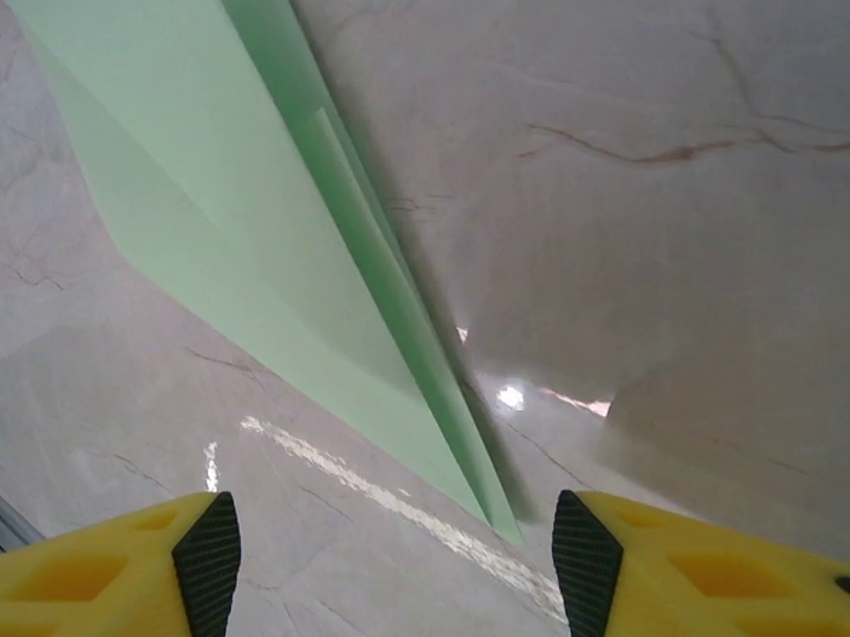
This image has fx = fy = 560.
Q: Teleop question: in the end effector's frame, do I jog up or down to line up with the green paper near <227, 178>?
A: Up.
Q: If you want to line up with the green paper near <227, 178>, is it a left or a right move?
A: Left.
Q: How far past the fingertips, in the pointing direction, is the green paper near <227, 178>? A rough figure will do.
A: 7 centimetres.
